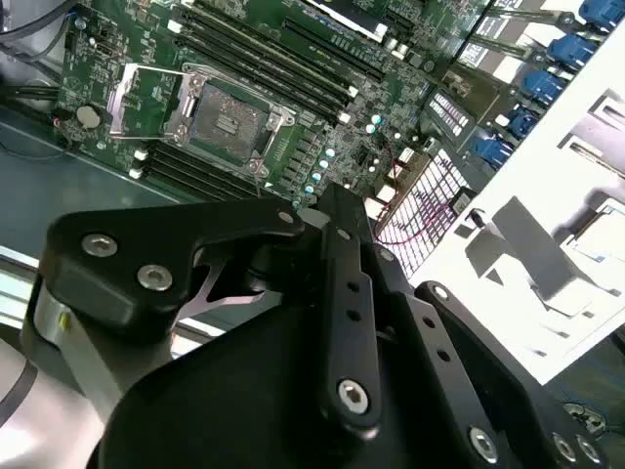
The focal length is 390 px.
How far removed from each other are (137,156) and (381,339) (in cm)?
31.7

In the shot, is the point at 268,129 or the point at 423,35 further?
the point at 268,129

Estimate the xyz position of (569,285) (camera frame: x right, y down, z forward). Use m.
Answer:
(0.181, 0.038, 0.267)

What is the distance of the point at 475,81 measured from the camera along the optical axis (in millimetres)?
255

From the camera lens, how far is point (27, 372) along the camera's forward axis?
389 mm

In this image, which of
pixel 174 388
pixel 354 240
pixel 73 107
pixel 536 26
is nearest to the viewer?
pixel 174 388

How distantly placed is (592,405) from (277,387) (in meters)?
2.40

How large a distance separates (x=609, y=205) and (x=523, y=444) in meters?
0.39

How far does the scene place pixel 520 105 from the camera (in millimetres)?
220

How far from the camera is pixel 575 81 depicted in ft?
0.58

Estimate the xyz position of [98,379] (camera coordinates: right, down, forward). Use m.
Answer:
(-0.038, 0.027, 0.069)

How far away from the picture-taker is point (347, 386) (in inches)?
2.62

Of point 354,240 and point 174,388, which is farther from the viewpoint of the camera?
point 354,240

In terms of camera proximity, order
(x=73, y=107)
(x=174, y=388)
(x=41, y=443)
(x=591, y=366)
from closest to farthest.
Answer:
(x=174, y=388), (x=73, y=107), (x=41, y=443), (x=591, y=366)

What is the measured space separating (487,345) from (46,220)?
30.1 centimetres

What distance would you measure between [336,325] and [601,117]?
14.07 inches

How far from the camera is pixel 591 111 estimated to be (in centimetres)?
31.8

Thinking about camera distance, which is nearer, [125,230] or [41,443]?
[125,230]

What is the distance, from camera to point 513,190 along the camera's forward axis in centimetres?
20.4

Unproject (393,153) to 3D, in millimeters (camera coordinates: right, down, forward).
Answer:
(74, -70, 349)

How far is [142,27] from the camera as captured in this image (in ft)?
1.00

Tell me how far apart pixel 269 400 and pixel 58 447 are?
44.3 centimetres

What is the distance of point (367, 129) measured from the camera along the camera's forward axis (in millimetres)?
333
